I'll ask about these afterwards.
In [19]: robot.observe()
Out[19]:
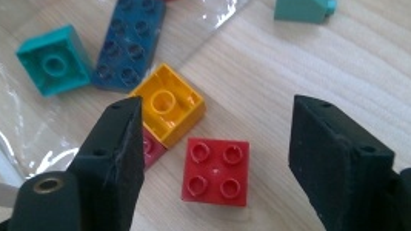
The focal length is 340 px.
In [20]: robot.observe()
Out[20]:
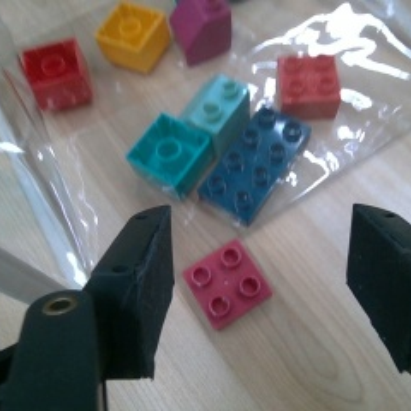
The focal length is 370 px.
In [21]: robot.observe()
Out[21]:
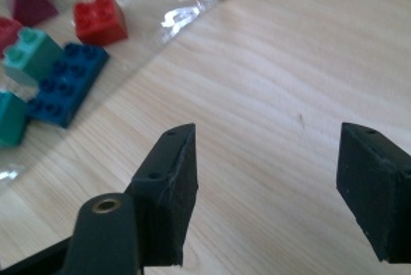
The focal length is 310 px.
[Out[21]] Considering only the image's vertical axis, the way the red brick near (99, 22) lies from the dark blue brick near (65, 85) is up.
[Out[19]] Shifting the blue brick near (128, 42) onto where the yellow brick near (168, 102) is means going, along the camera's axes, 26 mm right, 37 mm down and 23 mm back.
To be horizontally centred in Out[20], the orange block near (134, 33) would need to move right.
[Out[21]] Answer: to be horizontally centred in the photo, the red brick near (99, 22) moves right.
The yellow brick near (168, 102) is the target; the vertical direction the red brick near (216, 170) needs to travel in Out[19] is up.
